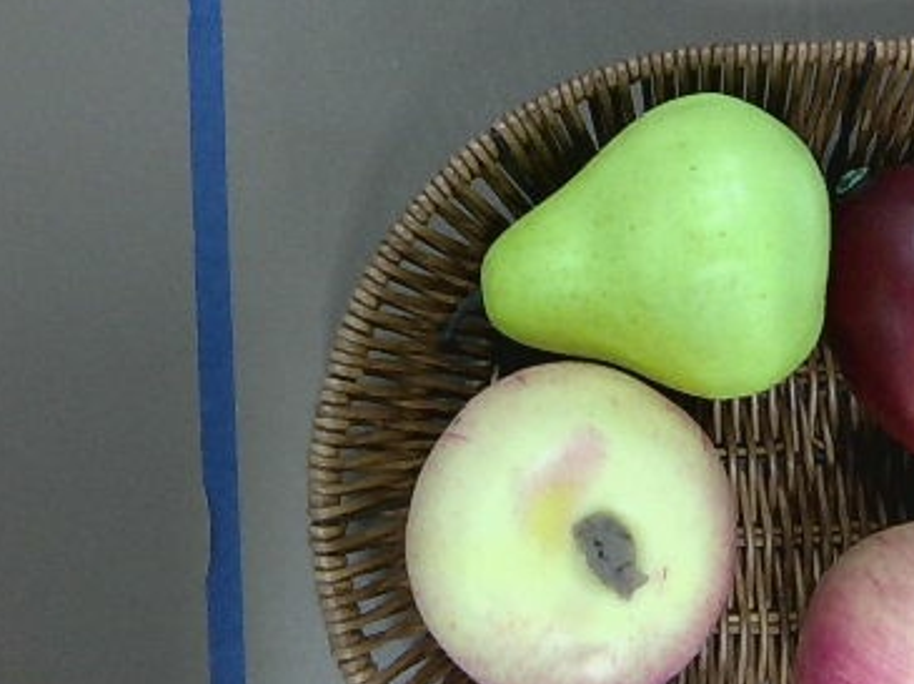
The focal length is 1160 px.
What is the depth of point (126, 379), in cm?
33.2
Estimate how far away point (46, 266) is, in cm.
33.3
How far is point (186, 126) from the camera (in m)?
0.338
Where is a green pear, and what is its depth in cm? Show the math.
Location: (677, 259)
Endpoints: (550, 197), (826, 280)
Span in pixels = sqrt((826 - 550)^2 + (280 - 197)^2) = 288 px
Real span: about 7.1 cm
Depth = focal length * real span / span in pixels = 1160 * 7.1 / 288 = 28.6 cm
